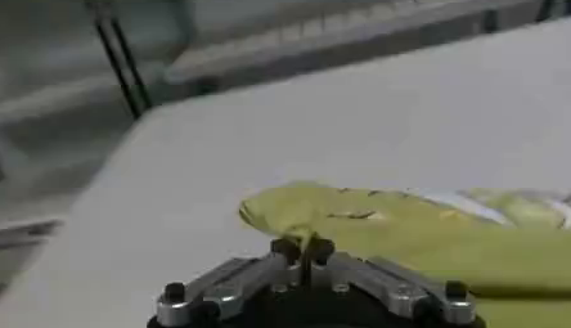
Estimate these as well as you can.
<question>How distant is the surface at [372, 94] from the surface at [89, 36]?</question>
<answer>approximately 121.2 cm</answer>
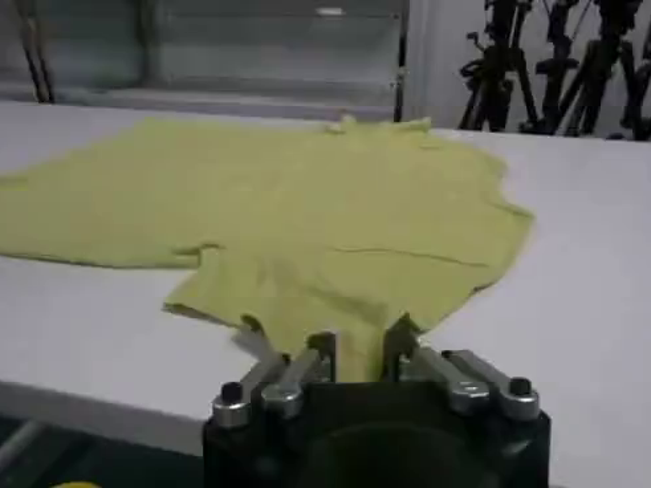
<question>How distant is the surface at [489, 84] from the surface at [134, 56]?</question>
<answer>approximately 119.2 cm</answer>
